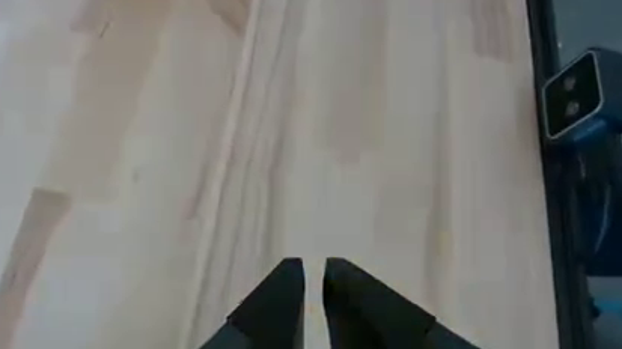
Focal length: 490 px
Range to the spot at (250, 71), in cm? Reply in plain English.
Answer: The distance from the camera to the spot at (250, 71) is 31.4 cm.
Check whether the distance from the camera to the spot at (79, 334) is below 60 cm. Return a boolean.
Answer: True
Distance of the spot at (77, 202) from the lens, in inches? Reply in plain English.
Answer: The spot at (77, 202) appears at a camera distance of 10.0 in.
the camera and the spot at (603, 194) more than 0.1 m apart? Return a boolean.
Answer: True
